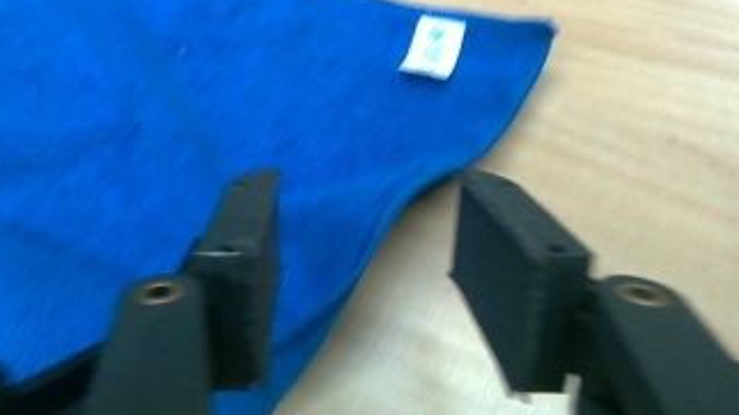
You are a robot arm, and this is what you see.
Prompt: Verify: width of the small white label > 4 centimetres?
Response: no

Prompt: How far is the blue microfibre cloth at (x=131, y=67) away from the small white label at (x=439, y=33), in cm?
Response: ~13.7 centimetres

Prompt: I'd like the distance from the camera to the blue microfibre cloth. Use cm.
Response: ~22.4 centimetres

